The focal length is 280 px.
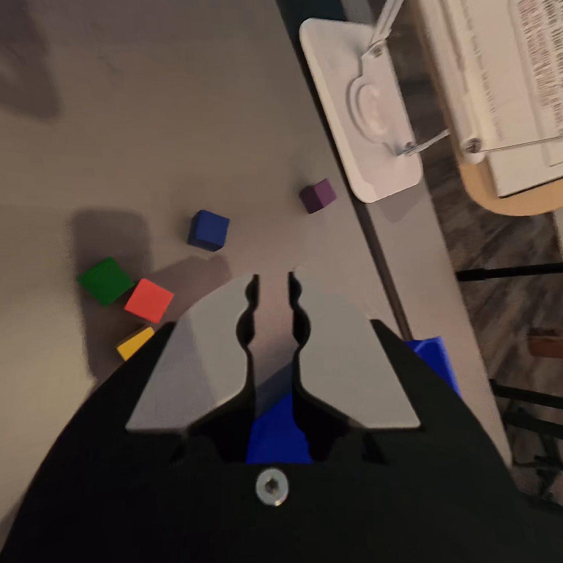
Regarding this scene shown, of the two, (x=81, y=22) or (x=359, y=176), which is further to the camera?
(x=359, y=176)

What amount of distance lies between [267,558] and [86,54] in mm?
313

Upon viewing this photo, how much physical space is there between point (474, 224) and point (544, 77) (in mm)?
2283

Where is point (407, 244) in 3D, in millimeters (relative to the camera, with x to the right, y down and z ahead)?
(183, -54, 417)

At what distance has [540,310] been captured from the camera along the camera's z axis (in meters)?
2.66

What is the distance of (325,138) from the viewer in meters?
0.34

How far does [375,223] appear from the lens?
15.06 inches

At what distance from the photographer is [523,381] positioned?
232.9 centimetres

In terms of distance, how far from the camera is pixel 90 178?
0.21 meters

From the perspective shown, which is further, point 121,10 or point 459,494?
point 121,10

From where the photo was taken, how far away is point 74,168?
0.672ft

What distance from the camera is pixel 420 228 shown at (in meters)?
0.44

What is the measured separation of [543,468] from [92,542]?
132.22 inches

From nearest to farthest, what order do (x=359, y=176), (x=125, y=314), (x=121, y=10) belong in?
1. (x=125, y=314)
2. (x=121, y=10)
3. (x=359, y=176)

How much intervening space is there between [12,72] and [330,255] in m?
0.30

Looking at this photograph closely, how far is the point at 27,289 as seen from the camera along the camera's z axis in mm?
184

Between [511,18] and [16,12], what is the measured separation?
1.156 ft

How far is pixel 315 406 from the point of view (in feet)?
0.22

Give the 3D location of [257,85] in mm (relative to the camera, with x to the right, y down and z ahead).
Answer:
(-25, -204, 300)

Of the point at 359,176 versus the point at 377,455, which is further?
the point at 359,176

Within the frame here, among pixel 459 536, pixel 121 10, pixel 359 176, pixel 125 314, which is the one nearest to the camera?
pixel 459 536

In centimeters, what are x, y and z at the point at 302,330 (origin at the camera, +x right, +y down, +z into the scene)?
(0.7, 1.7, 9.7)

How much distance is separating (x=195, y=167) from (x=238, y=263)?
94mm
